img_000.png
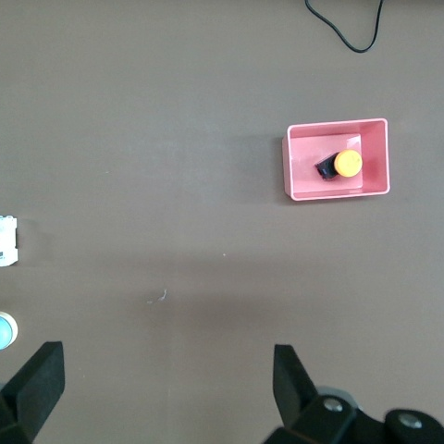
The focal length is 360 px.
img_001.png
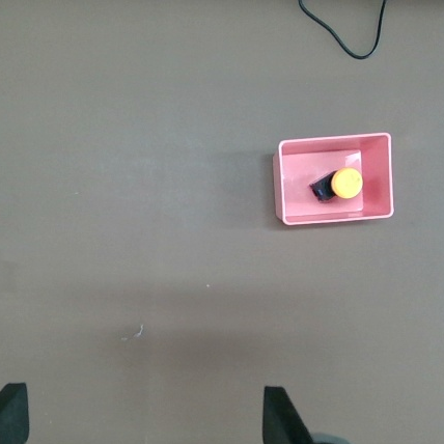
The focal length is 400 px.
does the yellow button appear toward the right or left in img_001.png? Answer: Right
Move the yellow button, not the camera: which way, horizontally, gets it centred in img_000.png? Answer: Left
